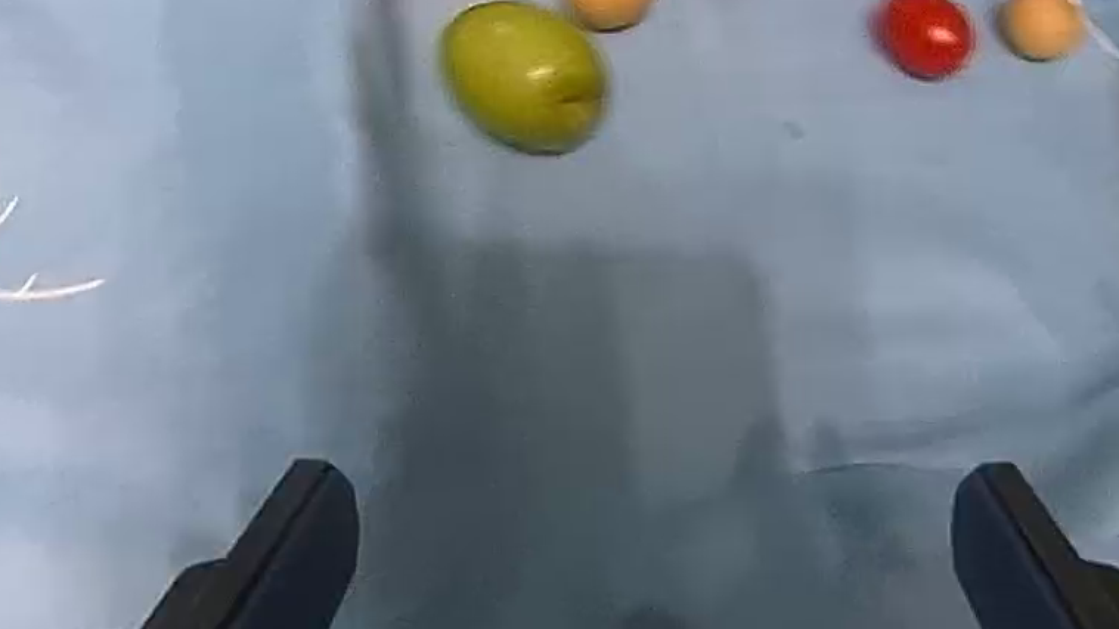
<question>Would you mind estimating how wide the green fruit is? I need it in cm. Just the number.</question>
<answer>4.3</answer>
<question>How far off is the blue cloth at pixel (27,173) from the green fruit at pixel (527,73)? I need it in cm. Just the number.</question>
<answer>12.8</answer>
